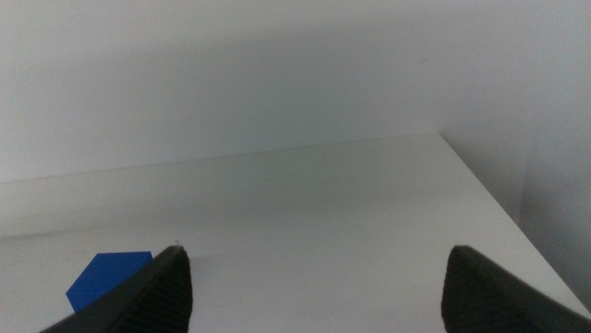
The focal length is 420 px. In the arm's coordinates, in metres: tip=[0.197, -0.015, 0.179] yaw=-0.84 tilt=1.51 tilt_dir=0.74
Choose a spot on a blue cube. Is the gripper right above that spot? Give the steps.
Blue cube: at (112, 267)
Spot straight below the gripper: below the image
Gap right in the image ≈ -0.175 m
Gap up in the image ≈ 0.191 m
Image right, in the arm's axes = (cos(yaw), sin(yaw)) = (cos(-0.84), sin(-0.84)) = (0.667, -0.745)
Image up, in the arm's axes = (-sin(yaw), cos(yaw)) = (0.745, 0.667)
Move = gap right × image right + gap up × image up = -0.175 × (0.667, -0.745) + 0.191 × (0.745, 0.667) = (0.026, 0.258) m
New position = tip + move = (0.197, -0.015) + (0.026, 0.258) = (0.223, 0.243) m
Length of the move = √(0.026² + 0.258²) = 0.259 m
Lined up (within 0.02 m)? 0.259 ≥ 0.02, so no
